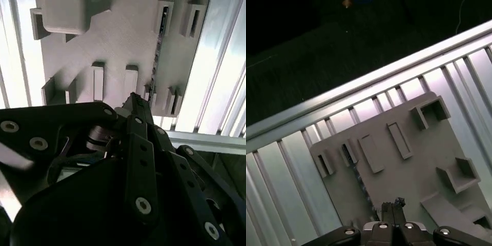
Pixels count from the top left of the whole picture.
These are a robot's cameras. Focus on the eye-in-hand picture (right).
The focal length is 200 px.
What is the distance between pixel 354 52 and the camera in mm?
1137

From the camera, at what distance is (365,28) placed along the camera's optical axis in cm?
115.0

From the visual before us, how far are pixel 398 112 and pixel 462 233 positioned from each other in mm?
214

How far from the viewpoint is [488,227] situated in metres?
0.258

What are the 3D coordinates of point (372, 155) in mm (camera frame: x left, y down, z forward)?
(-6, 47, 291)

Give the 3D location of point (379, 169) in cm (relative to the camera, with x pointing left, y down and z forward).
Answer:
(-1.4, 6.7, 28.7)

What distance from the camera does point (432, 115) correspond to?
30.3cm

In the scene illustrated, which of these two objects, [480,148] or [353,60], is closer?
[480,148]

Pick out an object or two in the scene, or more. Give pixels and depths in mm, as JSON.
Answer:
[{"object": "grey holder block", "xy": [420, 154], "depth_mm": 299}, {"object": "table rail", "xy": [368, 76], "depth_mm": 314}]

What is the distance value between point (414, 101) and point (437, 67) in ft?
0.219

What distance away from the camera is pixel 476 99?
31.0cm

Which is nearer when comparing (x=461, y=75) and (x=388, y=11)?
(x=461, y=75)

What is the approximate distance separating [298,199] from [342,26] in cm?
107.2

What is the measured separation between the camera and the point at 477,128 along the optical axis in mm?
307

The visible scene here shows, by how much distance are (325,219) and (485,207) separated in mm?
241

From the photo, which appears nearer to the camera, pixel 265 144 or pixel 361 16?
pixel 265 144

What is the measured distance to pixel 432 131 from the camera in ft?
0.988

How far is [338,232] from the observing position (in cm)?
10.6
